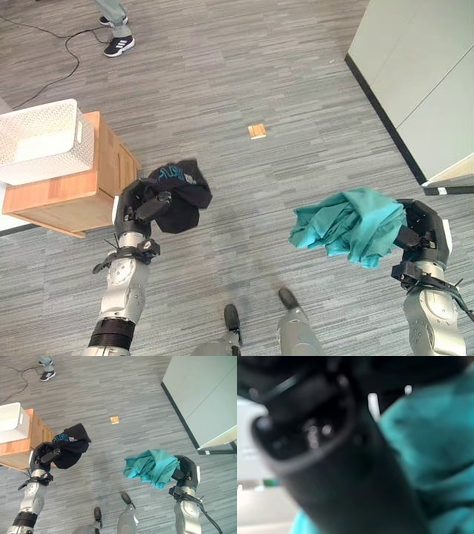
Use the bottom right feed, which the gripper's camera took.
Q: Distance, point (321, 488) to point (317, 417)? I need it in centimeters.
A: About 2.2 cm, straight-line.
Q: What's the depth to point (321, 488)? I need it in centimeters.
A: Roughly 6.2 cm.
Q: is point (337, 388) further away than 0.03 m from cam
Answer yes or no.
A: Yes.
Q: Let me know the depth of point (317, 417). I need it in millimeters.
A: About 62 mm.
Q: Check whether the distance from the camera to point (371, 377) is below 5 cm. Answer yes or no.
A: No.
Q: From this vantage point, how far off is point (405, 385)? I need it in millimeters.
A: Roughly 67 mm.
